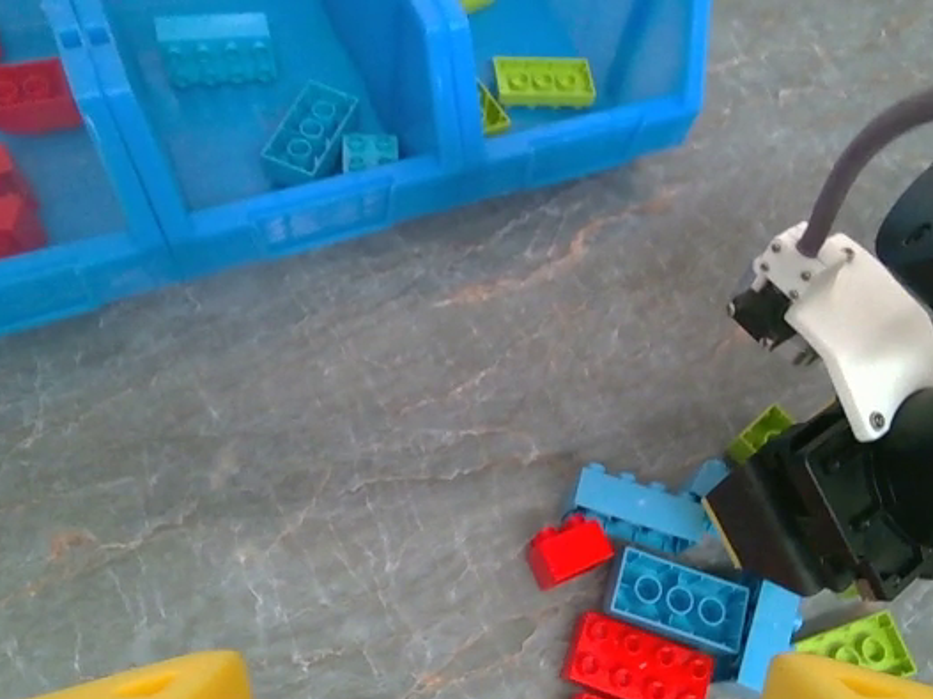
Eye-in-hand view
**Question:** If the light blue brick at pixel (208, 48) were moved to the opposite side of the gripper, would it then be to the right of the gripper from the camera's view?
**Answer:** yes

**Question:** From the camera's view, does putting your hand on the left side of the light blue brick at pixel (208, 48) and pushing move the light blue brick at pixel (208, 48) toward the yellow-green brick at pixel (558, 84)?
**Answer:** yes

